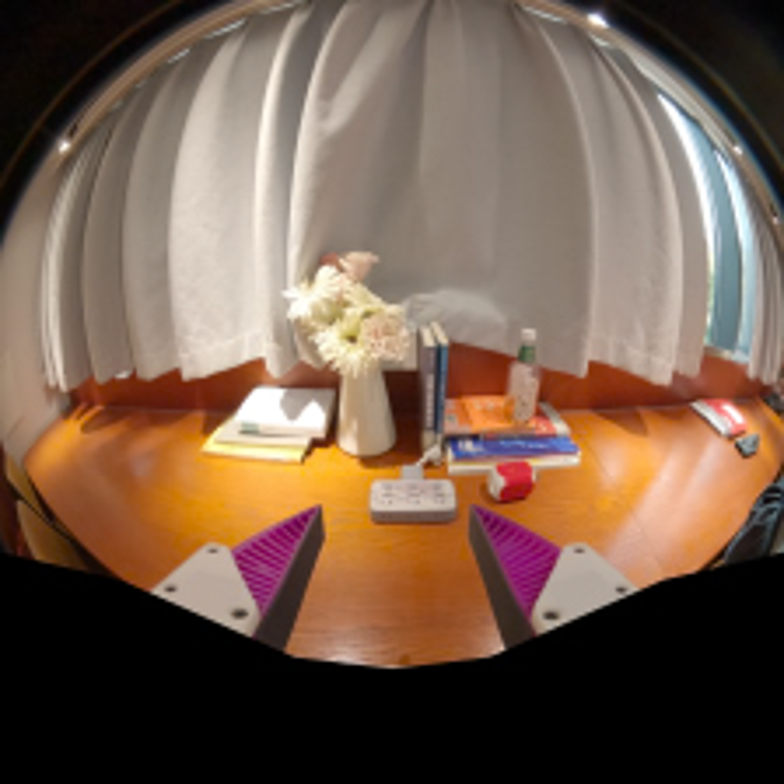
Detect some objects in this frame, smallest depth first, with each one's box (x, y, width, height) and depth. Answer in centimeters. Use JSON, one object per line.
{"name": "red and white packet", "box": [486, 462, 50, 38], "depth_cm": 47.0}
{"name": "white power strip", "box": [371, 480, 87, 42], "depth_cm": 48.0}
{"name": "flower bouquet", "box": [284, 252, 126, 203], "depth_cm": 49.8}
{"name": "upright book", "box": [416, 326, 22, 126], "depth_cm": 55.7}
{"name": "clear plastic bottle", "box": [508, 329, 34, 95], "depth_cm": 57.3}
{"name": "blue book", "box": [448, 434, 130, 28], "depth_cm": 61.2}
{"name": "white vase", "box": [336, 368, 60, 90], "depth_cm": 61.7}
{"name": "yellow notebook", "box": [203, 434, 105, 28], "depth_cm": 62.7}
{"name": "orange book", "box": [444, 396, 126, 42], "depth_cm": 67.2}
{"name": "white book", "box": [234, 385, 102, 53], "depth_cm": 68.2}

